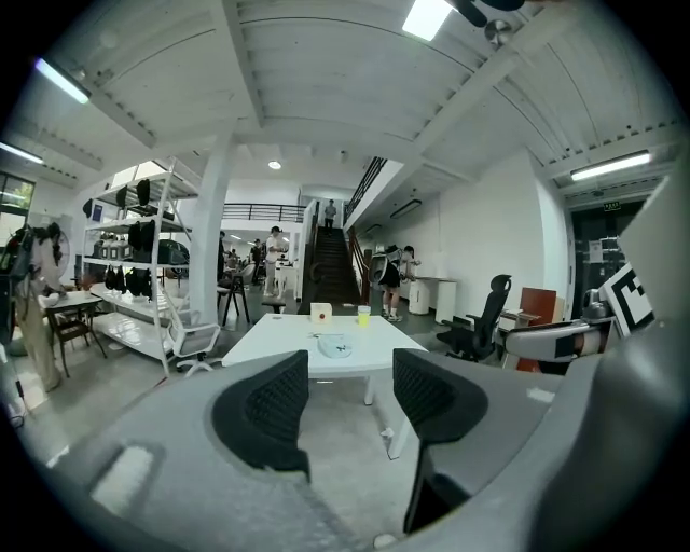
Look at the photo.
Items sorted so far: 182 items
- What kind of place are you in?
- I'm in a large indoor workspace with white walls, tables, chairs and shelves.
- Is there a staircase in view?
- Yes, there is a staircase in the background.
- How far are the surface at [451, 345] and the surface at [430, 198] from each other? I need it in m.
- I get 3.17 metres.
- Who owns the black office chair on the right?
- I can't tell from the photo who owns it.
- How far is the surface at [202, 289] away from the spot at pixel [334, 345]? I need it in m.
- approx 1.65 metres
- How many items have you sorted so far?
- I have sorted 182 items so far.
